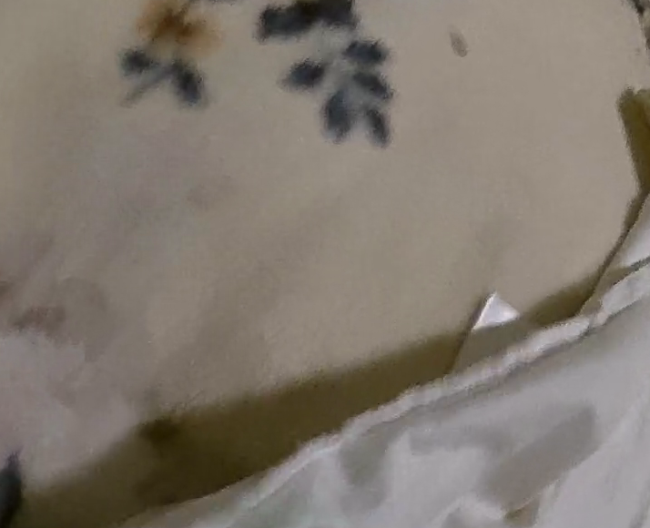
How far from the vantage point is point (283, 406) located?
0.389ft

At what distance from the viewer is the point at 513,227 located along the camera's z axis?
0.156 meters

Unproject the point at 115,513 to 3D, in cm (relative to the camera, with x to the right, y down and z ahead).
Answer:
(-4.4, 5.2, 10.2)

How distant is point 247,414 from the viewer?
116 millimetres

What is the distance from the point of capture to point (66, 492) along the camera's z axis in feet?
0.325

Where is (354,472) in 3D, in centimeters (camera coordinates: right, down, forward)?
(0.7, 4.1, 10.6)

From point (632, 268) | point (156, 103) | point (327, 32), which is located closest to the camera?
point (156, 103)

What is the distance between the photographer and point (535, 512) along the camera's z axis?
0.139 meters

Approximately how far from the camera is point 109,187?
112 mm

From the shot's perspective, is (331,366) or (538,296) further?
(538,296)

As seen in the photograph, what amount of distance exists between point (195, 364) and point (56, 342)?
0.030 metres

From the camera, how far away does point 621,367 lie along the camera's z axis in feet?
0.506

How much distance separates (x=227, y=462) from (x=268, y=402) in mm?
16

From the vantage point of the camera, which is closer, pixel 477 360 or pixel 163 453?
pixel 163 453

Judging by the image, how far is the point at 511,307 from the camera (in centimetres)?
14.7

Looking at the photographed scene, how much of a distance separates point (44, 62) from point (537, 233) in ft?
0.457

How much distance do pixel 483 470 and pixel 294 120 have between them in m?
0.094

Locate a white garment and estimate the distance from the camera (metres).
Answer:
[498,512], 0.132 metres
